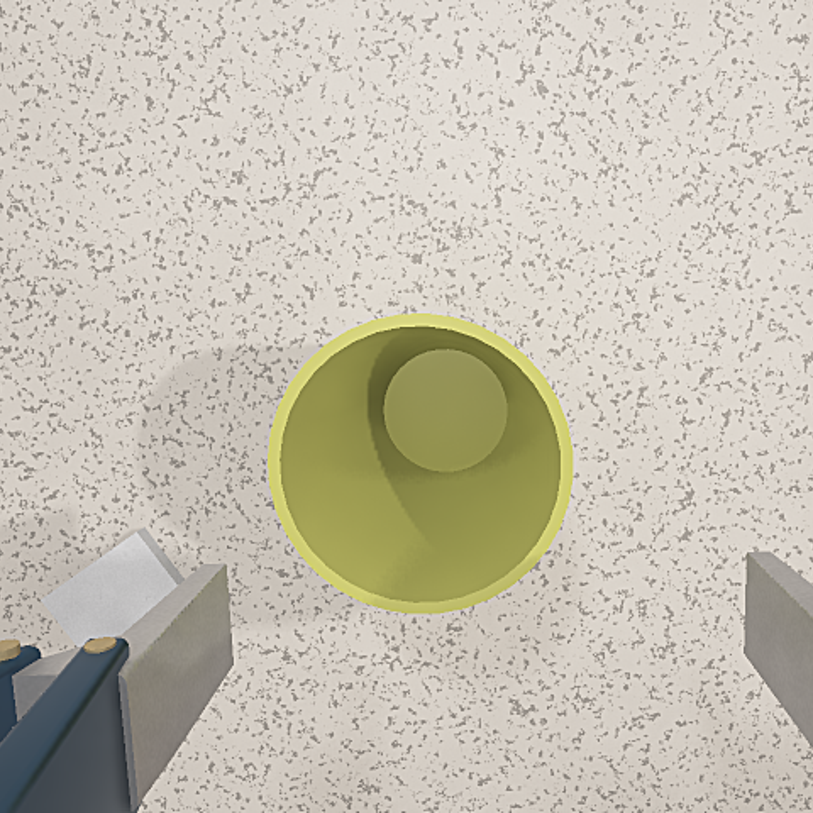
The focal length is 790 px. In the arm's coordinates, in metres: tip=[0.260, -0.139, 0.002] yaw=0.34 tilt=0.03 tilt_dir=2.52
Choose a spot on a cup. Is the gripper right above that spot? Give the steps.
Cup: at (420, 463)
Going straight down, the gripper lands at: (488, 533)
Gap right in the image ≈ -0.025 m
Gap up in the image ≈ 0.007 m
Image right, in the arm's axes = (cos(yaw), sin(yaw)) = (cos(0.34), sin(0.34)) = (0.943, 0.333)
Image up, in the arm's axes = (-sin(yaw), cos(yaw)) = (-0.333, 0.943)
Move = gap right × image right + gap up × image up = -0.025 × (0.943, 0.333) + 0.007 × (-0.333, 0.943) = (-0.026, -0.002) m
Target = tip + move = (0.260, -0.139) + (-0.026, -0.002) = (0.234, -0.141) m
Length of the move = √((-0.026)² + (-0.002)²) = 0.026 m
Lined up (within 0.02 m)? 0.026 ≥ 0.02, so no
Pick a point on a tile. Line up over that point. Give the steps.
Tile: at (114, 590)
Going straight down, the gripper lands at: (488, 533)
Gap right in the image ≈ -0.142 m
Gap up in the image ≈ -0.039 m
Image right, in the arm's axes = (cos(yaw), sin(yaw)) = (cos(0.34), sin(0.34)) = (0.943, 0.333)
Image up, in the arm's axes = (-sin(yaw), cos(yaw)) = (-0.333, 0.943)
Move = gap right × image right + gap up × image up = -0.142 × (0.943, 0.333) + (-0.039) × (-0.333, 0.943) = (-0.121, -0.084) m
Target = tip + move = (0.260, -0.139) + (-0.121, -0.084) = (0.139, -0.223) m
Length of the move = √((-0.121)² + (-0.084)²) = 0.147 m
Lined up before the move (within 0.02 m)? 0.147 ≥ 0.02, so no
